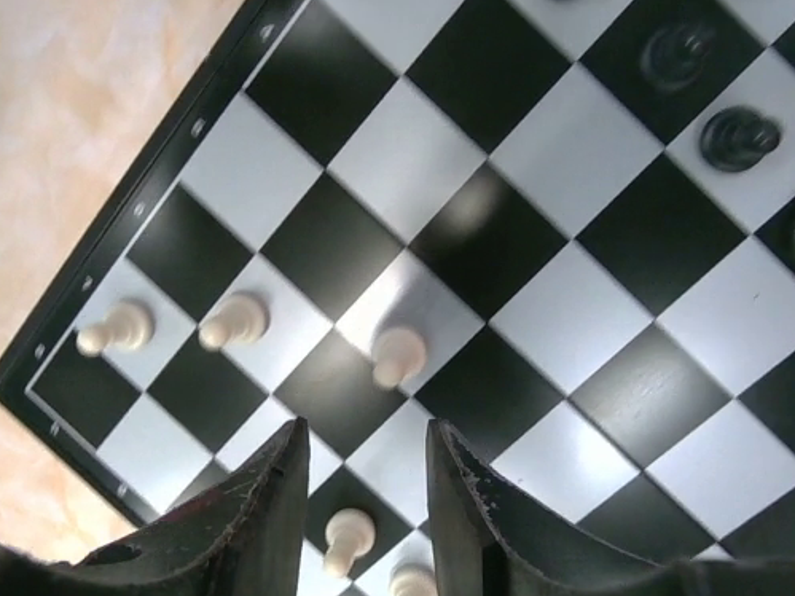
If the image's left-right axis were reversed, which side of the white pawn located at (126, 327) would the black pawn located at (740, 136) be on: left or right?
=> left
Suppose the white pawn located at (126, 327) gets packed so it sits right over the black pawn located at (740, 136). In the photo, does the white pawn located at (126, 327) move left or right?
=> right
